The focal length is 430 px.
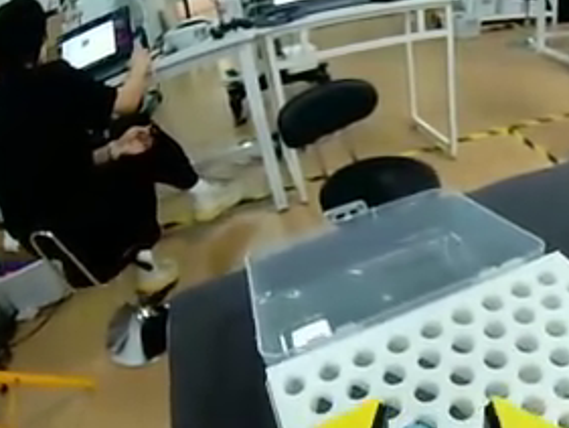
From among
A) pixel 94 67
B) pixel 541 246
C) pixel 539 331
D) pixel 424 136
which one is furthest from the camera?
pixel 424 136

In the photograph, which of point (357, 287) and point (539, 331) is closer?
point (539, 331)

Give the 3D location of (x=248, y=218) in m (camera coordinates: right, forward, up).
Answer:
(-0.161, 1.877, -0.016)

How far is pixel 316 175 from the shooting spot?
2024mm

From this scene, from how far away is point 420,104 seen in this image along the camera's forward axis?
2.446 metres

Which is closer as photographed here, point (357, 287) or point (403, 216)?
point (357, 287)

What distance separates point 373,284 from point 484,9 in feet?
15.205

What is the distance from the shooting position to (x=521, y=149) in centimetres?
177.3

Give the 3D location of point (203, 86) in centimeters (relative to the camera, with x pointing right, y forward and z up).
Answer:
(-86.5, 412.6, 123.8)

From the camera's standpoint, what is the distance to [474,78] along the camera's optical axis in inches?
105.02

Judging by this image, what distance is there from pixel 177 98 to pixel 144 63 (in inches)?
111.56

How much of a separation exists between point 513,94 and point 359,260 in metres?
2.611

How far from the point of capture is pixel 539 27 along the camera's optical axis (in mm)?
2835

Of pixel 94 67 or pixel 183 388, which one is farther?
pixel 94 67

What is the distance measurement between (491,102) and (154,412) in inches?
91.38

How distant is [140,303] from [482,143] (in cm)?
166.4

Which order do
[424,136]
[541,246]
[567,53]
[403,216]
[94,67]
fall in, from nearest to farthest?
[541,246], [403,216], [94,67], [424,136], [567,53]

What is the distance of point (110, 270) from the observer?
1.212 metres

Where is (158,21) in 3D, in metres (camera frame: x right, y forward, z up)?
(-1.766, 4.974, 2.378)

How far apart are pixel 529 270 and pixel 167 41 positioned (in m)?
1.571

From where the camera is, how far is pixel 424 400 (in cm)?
12.6

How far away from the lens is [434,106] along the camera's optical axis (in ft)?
7.824

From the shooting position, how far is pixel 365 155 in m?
2.067
